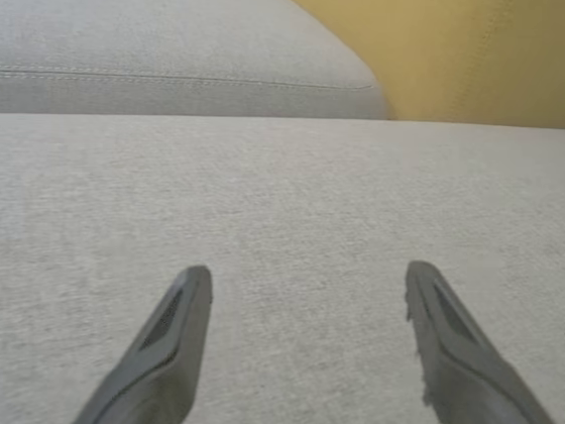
How far does the camera sit from the spot at (303, 304), in inches? 7.4 inches
The spot at (34, 199) is how far from the camera, in inches? 8.4 inches
Identify the one closer to the camera: the spot at (499, 171) or the spot at (431, 40). The spot at (499, 171)
